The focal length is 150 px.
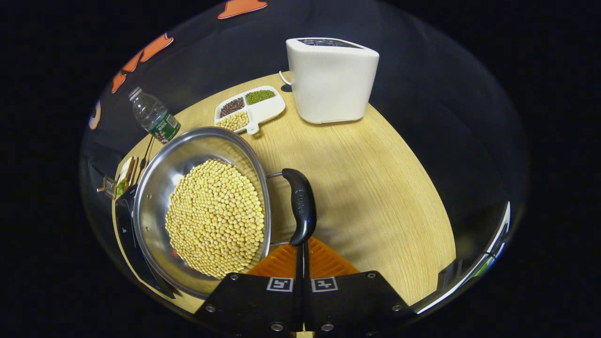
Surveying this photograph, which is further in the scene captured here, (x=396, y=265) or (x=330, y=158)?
(x=330, y=158)

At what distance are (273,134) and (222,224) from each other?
0.201 m

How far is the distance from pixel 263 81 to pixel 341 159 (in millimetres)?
400

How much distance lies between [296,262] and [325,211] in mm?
115

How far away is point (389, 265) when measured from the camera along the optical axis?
0.157 meters

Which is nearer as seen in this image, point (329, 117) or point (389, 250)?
point (389, 250)

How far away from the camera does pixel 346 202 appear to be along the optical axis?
0.206 metres

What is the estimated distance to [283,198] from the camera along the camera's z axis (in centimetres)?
21.7

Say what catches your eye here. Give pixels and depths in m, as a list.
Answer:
- wooden table (376,188): 0.210 m

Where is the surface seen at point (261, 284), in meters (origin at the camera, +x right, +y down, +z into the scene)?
(-0.019, 0.060, 0.063)

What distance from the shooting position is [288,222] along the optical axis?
204 mm

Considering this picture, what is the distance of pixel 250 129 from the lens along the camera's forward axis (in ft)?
0.877

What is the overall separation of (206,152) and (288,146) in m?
0.147

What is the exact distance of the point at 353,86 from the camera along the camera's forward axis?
18.4 centimetres

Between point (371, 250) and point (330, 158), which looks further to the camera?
point (330, 158)

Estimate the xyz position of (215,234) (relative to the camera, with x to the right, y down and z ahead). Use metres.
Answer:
(-0.126, 0.088, 0.197)

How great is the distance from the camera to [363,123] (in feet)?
0.878

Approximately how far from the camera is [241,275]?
69mm
